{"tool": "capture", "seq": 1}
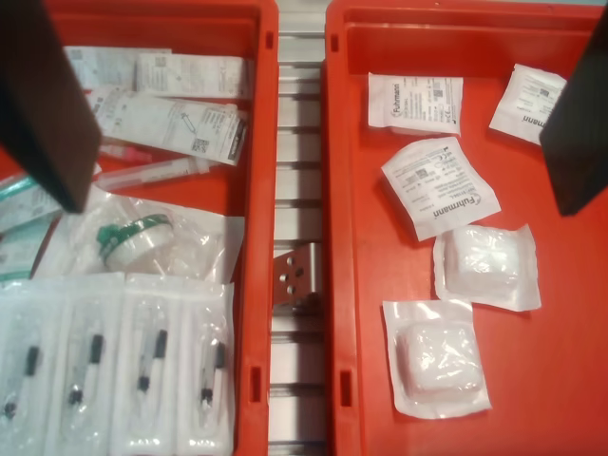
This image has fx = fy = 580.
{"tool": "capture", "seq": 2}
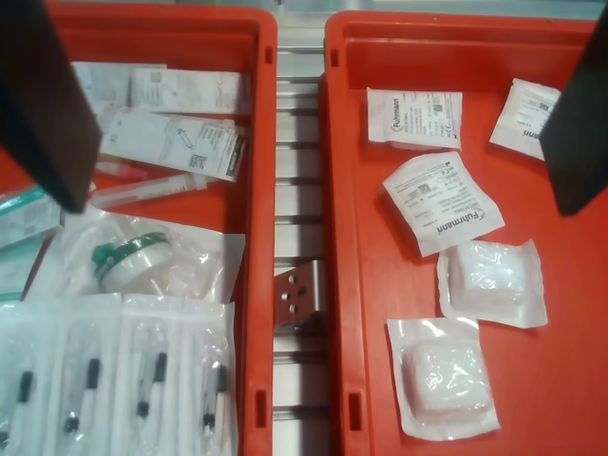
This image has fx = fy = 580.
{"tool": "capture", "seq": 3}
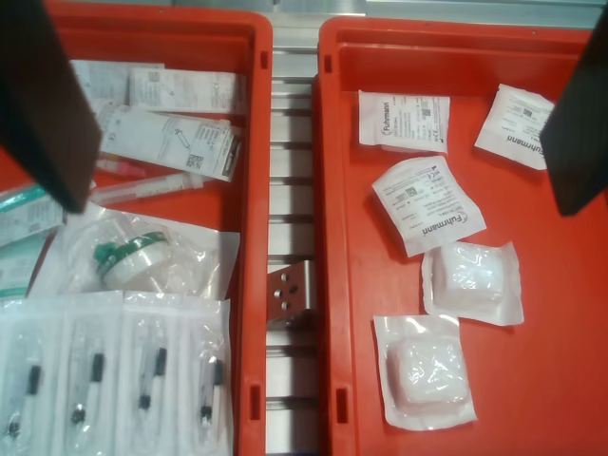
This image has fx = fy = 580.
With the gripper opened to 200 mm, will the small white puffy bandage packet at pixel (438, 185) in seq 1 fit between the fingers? yes
